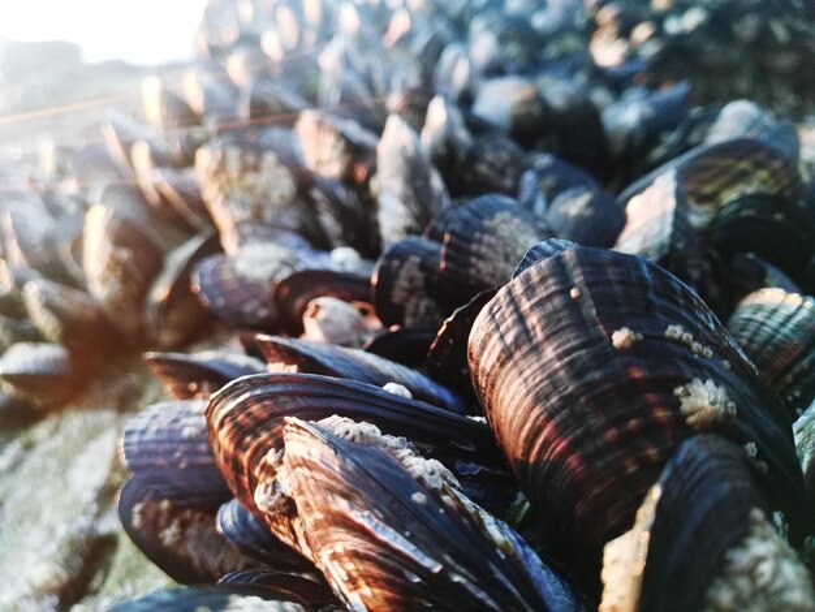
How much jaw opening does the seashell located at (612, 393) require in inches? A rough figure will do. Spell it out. Two inches.
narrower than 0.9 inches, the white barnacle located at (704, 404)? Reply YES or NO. YES.
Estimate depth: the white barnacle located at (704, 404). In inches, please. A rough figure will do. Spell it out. Five inches.
